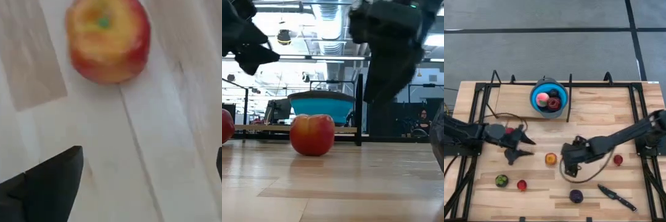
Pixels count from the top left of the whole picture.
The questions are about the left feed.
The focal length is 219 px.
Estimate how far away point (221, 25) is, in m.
0.182
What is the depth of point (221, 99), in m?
0.177
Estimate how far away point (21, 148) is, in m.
0.176
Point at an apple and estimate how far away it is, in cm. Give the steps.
Position in the image: (108, 37)
Edges: (68, 40), (149, 40)
Apparent size = 149 - 68 = 81 px
Physical size ~ 4.9 cm
Distance from the camera = focal length * physical size / apparent size = 219 * 4.9 / 81 = 13.2 cm
